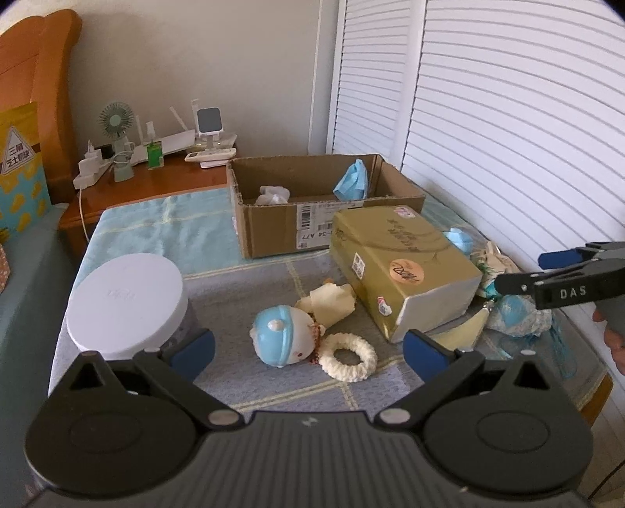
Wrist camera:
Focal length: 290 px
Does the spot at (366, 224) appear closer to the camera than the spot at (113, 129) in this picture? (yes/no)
Yes
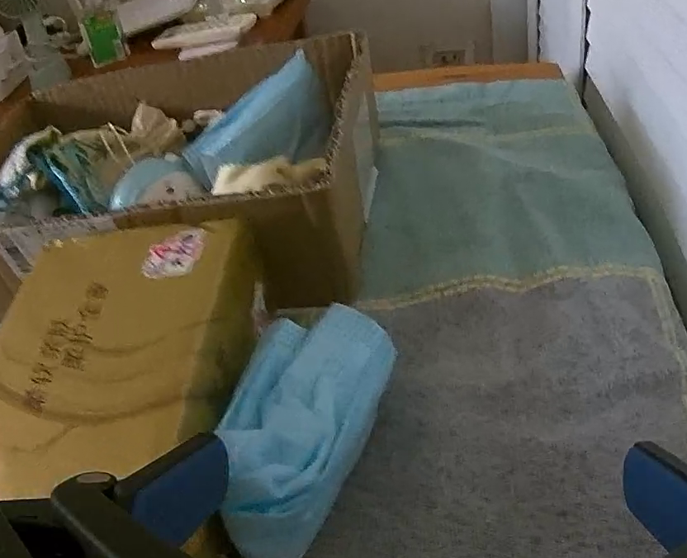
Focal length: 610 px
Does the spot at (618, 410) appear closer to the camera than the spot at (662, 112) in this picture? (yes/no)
Yes
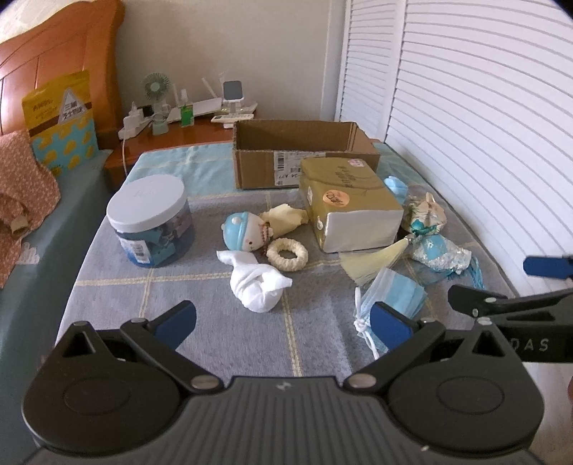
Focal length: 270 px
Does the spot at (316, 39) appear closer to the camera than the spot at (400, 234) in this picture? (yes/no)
No
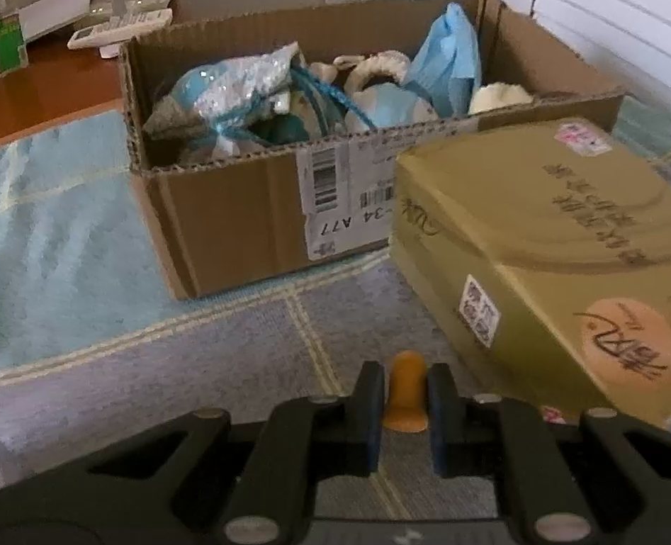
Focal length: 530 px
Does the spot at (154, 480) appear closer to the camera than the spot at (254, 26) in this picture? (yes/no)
Yes
